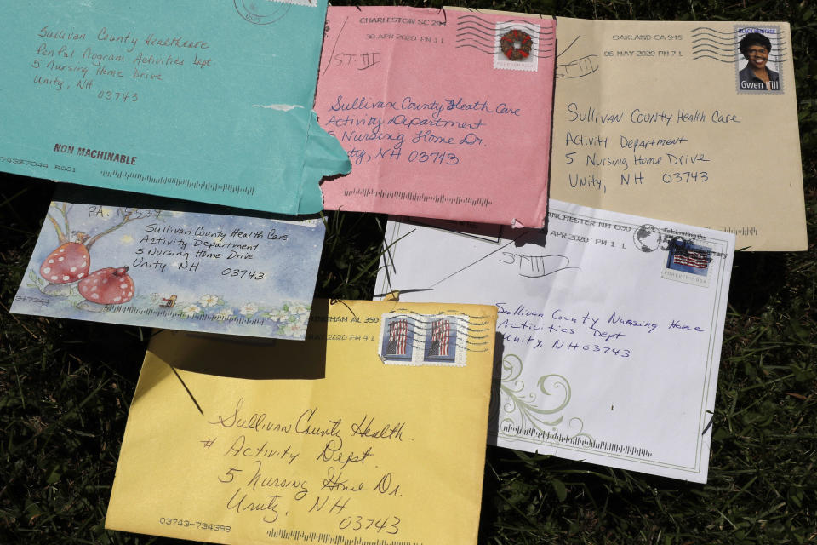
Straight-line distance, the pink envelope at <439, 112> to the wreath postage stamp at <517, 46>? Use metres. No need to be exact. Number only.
0.05
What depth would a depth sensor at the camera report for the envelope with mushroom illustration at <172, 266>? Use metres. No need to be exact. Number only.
0.40
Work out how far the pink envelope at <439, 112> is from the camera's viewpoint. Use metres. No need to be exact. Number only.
0.41
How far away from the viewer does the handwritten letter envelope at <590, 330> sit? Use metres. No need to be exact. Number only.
0.41
